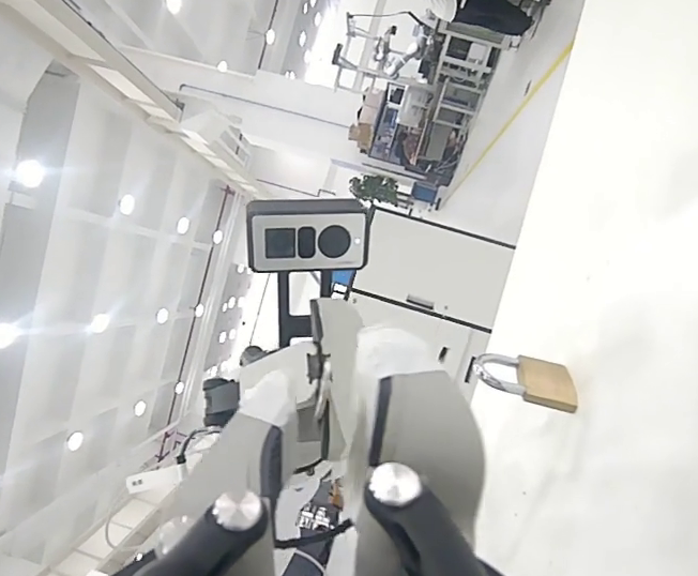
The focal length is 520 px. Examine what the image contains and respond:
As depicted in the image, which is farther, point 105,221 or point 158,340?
point 158,340

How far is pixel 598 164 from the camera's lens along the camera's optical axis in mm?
431

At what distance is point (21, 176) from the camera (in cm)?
371.3

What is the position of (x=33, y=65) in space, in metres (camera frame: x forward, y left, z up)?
(3.509, 2.172, 1.561)

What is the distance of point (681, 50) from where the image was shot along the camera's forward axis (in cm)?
34.7

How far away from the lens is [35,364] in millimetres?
4155

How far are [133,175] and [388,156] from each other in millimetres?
2691

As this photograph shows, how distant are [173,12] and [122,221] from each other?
1.983 m

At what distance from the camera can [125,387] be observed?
18.202 feet

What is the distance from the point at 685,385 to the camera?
235 millimetres

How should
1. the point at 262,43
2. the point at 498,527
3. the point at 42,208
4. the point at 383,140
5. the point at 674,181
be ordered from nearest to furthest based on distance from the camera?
the point at 674,181 < the point at 498,527 < the point at 42,208 < the point at 383,140 < the point at 262,43

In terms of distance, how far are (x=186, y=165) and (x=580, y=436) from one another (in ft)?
20.165

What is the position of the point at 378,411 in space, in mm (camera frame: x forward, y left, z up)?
(100, -6, -24)

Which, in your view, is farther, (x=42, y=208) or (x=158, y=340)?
(x=158, y=340)

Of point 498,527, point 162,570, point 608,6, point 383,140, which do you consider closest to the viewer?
point 162,570

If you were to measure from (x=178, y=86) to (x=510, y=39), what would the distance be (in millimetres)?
3016

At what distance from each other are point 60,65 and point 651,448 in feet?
15.198

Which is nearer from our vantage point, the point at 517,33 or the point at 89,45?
the point at 89,45

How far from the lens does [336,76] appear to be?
6440mm

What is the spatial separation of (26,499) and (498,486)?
17.654 ft

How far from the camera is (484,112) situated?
567.3cm

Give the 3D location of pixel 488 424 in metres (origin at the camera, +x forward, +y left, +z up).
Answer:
(0.492, -0.134, -0.130)

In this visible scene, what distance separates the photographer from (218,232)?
6.558 meters
